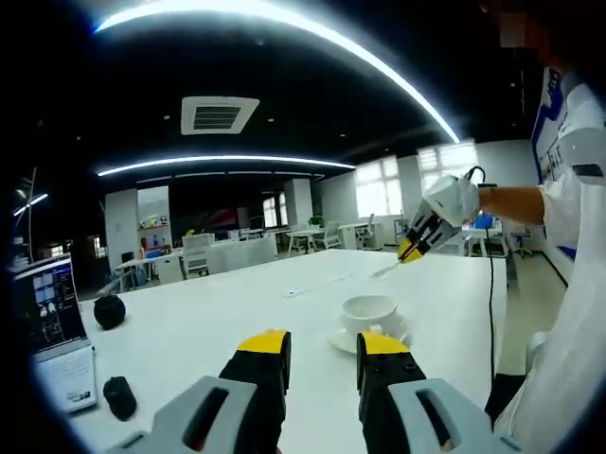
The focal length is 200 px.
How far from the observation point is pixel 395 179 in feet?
16.03

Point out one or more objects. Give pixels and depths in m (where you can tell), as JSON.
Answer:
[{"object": "black mouse", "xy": [119, 395]}, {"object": "wide white table", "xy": [217, 321], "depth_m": 0.451}, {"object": "laptop", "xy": [49, 325]}, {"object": "spoon", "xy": [383, 272]}, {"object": "white cup", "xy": [368, 311], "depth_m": 0.370}, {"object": "white saucer", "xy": [343, 339], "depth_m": 0.348}]

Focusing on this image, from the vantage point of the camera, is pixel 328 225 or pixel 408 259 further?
pixel 328 225

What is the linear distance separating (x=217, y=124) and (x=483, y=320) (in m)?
3.04

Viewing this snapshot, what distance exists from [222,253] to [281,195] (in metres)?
5.34

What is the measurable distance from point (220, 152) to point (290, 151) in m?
1.52

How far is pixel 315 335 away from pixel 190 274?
2.96m

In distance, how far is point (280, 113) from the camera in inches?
95.93

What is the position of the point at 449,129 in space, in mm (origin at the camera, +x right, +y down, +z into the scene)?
(2630, -2300, 2920)

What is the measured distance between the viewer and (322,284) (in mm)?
700

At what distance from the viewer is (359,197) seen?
5865 mm

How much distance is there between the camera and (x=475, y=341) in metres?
0.24

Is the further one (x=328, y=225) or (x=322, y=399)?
(x=328, y=225)

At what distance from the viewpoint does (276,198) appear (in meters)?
6.00

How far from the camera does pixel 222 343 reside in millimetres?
346

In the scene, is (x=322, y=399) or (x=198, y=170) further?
(x=198, y=170)

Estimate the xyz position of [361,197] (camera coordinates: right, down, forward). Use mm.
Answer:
(1260, -1363, 5794)

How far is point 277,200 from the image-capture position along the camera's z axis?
19.832ft
